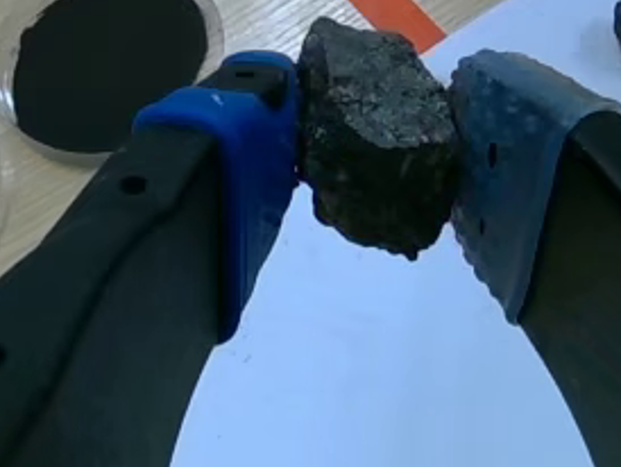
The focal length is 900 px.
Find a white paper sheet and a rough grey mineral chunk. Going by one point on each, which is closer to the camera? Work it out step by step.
White paper sheet: pixel (384, 463), depth ≈ 26.6 cm
Rough grey mineral chunk: pixel (377, 132), depth ≈ 13.7 cm
Depths: 13.7 < 26.6
Answer: rough grey mineral chunk
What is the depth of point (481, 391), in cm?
27.6
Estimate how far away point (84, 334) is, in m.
0.080
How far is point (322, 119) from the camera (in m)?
0.143
